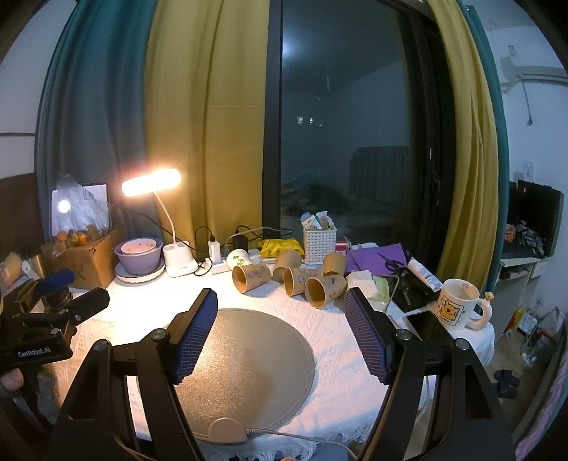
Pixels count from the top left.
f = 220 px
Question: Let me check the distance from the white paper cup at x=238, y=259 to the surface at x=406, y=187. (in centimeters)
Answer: 100.5 centimetres.

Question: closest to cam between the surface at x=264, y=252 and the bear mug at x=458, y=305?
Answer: The bear mug at x=458, y=305.

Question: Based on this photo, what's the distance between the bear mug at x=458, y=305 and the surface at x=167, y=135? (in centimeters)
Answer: 82.1 centimetres.

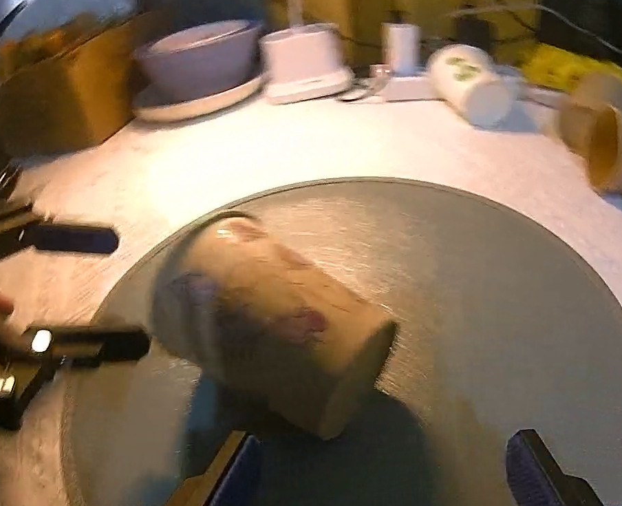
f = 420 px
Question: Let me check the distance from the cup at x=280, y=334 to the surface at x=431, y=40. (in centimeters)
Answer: 44.0 centimetres.

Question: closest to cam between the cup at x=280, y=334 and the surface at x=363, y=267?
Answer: The cup at x=280, y=334.

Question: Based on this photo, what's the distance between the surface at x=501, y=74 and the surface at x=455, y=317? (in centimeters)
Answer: 38.0 centimetres.

